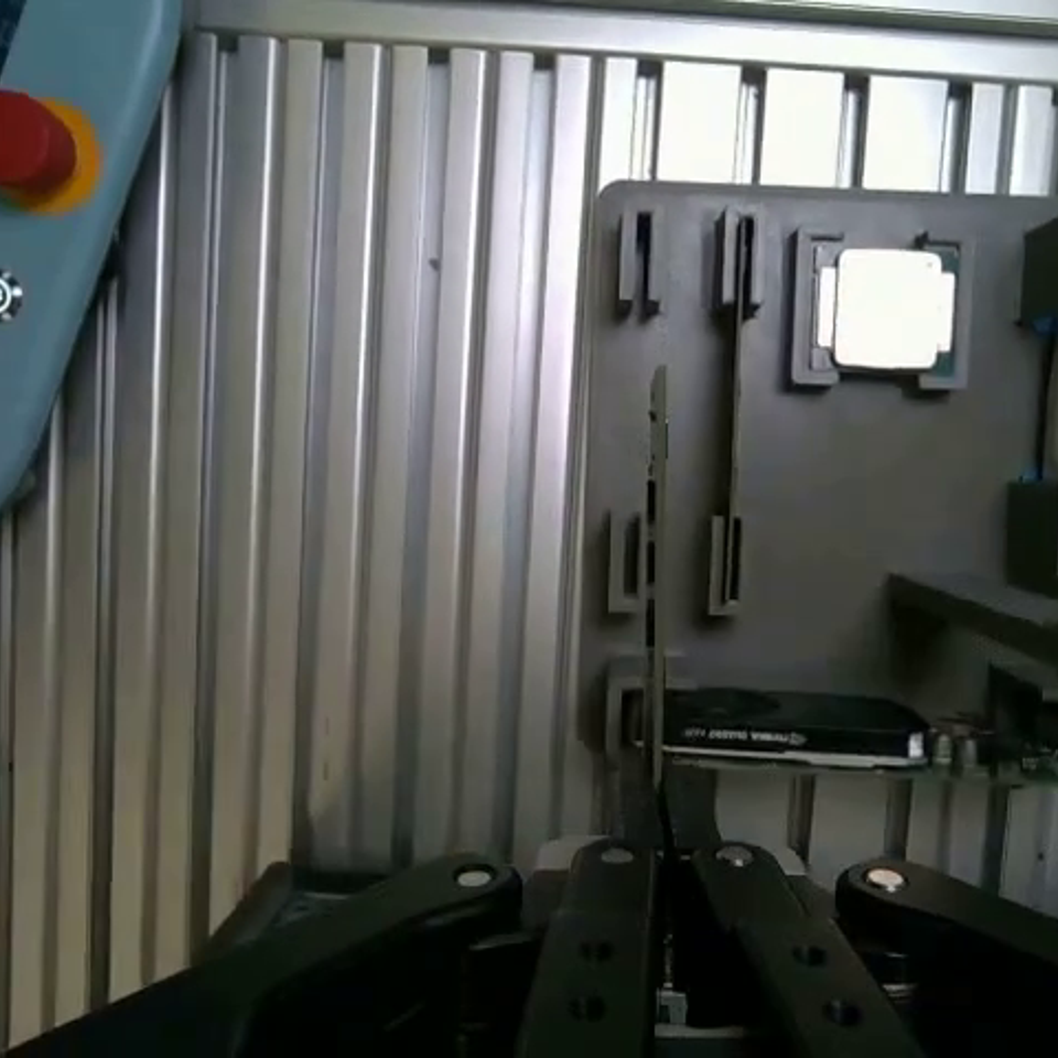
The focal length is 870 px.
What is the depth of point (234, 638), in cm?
33.6
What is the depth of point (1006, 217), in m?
0.325
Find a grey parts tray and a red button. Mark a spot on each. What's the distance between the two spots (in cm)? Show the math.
Grey parts tray: pixel (821, 479), depth ~ 33.0 cm
Red button: pixel (18, 144), depth ~ 26.7 cm
Gap across the image ~ 28.5 cm
Depth gap = 33.0 - 26.7 = 6.3 cm
Distance = sqrt(gap across the image**2 + depth gap**2) = sqrt(28.5**2 + 6.3**2) = 29.2 cm
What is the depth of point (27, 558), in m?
0.334
